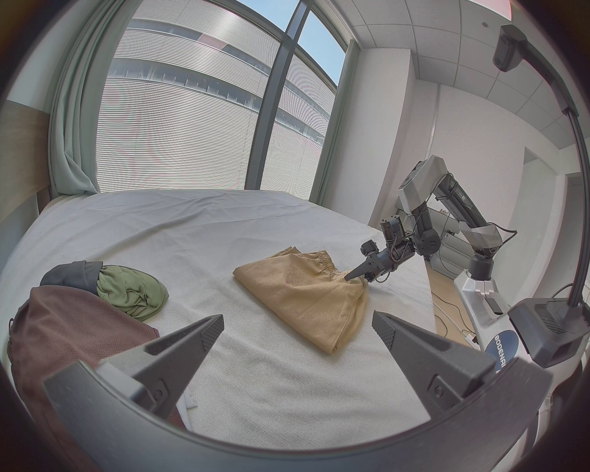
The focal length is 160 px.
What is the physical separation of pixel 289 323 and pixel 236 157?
146.5 centimetres

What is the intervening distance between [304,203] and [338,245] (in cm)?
80.0

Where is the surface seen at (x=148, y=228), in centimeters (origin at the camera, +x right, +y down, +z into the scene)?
(-43.7, -2.3, 37.0)

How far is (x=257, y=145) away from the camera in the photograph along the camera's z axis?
1368mm

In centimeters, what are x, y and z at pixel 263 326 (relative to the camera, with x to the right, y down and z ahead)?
(-5.3, 15.4, 24.6)

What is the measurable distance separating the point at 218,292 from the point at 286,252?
225 millimetres

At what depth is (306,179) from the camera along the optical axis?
2041 millimetres

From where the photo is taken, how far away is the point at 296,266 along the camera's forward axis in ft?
1.237

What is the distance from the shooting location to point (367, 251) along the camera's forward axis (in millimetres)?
397

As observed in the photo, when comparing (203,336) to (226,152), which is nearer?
(203,336)

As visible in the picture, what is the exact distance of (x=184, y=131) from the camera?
85.6cm

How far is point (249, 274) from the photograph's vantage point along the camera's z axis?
1.030 feet

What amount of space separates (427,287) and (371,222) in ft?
5.778

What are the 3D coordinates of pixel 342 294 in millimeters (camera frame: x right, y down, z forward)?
(94, 115, 295)

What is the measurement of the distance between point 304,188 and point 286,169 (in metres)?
0.436

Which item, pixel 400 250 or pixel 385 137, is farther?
pixel 385 137

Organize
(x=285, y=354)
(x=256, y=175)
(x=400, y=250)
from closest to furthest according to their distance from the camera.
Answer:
(x=285, y=354) < (x=400, y=250) < (x=256, y=175)

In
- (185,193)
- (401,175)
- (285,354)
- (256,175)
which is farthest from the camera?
(401,175)

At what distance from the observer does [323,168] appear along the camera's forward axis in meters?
2.030

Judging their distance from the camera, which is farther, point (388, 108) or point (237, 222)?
point (388, 108)

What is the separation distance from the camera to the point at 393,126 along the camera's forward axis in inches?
60.59

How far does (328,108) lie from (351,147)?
2.087 ft

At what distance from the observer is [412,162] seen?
6.591 ft
